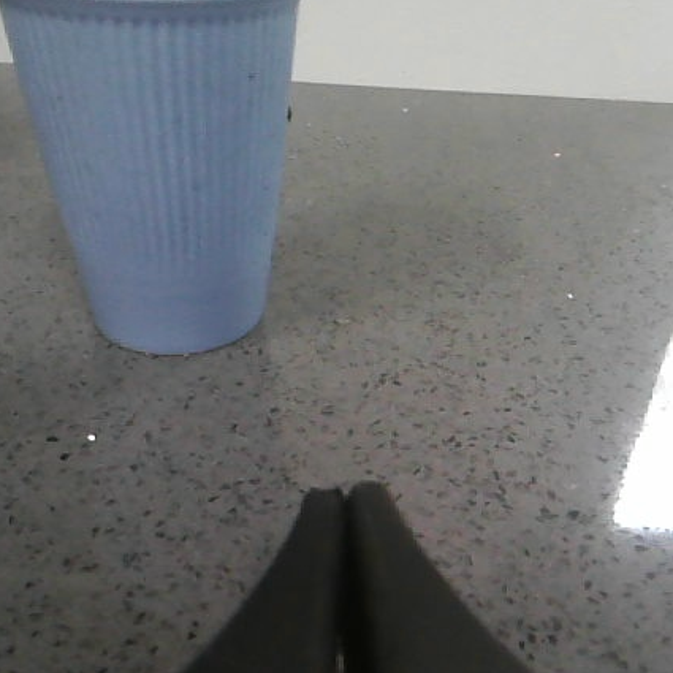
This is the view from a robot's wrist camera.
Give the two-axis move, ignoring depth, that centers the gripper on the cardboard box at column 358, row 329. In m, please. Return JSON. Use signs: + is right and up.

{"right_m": null, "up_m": null}

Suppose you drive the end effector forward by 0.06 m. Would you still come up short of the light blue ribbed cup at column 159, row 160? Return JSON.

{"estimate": true}

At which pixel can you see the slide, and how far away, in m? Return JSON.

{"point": null, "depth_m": null}

